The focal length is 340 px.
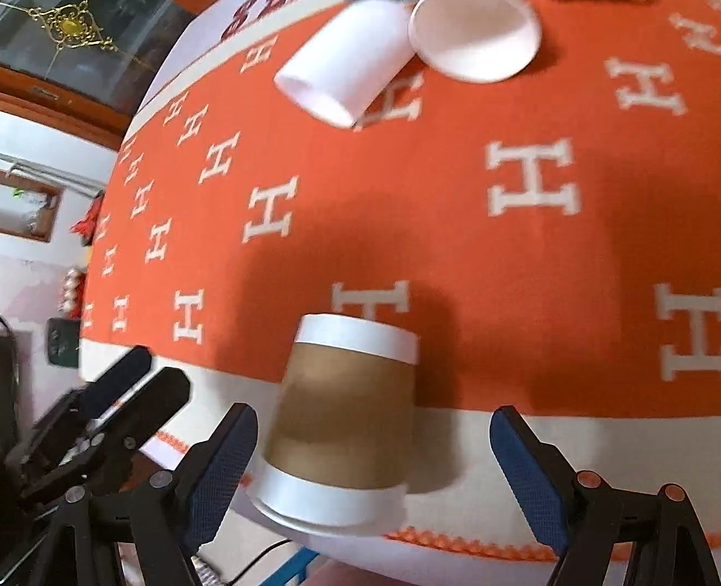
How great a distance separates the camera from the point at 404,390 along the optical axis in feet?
0.445

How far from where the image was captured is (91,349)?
0.418 meters

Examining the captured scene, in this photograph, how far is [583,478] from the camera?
0.217 feet

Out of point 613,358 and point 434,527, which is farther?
point 434,527

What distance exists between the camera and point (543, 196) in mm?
151

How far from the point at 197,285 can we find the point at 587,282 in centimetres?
28.6

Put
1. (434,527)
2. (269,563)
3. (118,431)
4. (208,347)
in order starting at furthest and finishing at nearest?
1. (269,563)
2. (208,347)
3. (434,527)
4. (118,431)

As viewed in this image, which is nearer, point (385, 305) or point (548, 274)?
point (548, 274)

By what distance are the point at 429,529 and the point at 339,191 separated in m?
0.210

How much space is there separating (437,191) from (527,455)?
5.64 inches

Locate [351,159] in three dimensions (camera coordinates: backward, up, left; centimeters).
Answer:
(-21.3, 8.9, 0.6)

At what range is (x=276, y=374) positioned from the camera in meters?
0.212

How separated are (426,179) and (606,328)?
125 millimetres

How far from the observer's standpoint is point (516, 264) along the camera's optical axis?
0.502 ft

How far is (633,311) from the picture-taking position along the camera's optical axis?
12.0cm

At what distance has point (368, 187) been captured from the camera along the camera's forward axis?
0.662 feet

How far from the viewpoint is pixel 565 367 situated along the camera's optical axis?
0.133 metres

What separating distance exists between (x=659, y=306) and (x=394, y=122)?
0.189 m

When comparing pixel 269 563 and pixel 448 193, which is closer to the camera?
pixel 448 193

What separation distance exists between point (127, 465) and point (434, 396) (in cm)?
14.9

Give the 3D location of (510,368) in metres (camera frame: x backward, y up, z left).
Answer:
(-0.146, -0.035, -0.071)

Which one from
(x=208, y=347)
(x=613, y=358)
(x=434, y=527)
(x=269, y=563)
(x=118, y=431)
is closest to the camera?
(x=118, y=431)

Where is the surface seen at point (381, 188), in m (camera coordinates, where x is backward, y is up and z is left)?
(-0.198, 0.064, -0.012)
